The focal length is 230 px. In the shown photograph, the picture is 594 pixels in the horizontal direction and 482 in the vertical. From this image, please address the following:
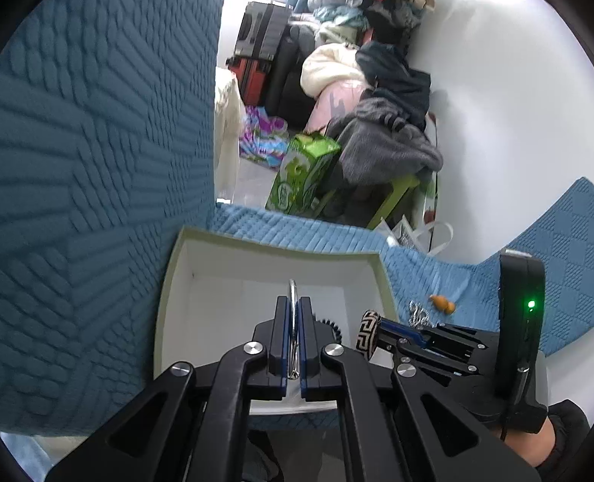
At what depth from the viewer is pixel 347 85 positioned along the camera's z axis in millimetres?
816

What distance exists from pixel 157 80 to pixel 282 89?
1.300 meters

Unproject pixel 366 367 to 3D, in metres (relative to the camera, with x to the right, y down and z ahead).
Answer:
(0.024, 0.042, 0.068)

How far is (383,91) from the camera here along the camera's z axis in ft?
2.360

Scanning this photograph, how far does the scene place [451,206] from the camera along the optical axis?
768 mm

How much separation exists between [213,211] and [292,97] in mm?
1133

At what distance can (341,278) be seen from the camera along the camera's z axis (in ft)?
1.080

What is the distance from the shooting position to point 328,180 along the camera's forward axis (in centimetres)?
89.0

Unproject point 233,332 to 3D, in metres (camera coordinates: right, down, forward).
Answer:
(-0.081, 0.118, 0.278)

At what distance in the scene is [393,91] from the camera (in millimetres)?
727

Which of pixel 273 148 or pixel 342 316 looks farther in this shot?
pixel 273 148

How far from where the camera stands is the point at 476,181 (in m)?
0.649

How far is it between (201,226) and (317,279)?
0.185 m

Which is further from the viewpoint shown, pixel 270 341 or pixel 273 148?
pixel 273 148

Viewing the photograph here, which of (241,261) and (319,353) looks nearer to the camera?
(319,353)

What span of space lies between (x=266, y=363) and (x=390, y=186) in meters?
0.768

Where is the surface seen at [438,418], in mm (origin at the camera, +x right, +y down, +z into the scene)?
(42, 52, 44)

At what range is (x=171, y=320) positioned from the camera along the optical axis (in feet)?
0.652

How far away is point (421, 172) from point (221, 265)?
26.55 inches

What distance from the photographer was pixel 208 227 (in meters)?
0.356

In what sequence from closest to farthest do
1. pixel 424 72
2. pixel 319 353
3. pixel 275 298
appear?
pixel 319 353 < pixel 275 298 < pixel 424 72

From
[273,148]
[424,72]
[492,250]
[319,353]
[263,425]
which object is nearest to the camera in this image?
[319,353]

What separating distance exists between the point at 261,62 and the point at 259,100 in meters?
0.265
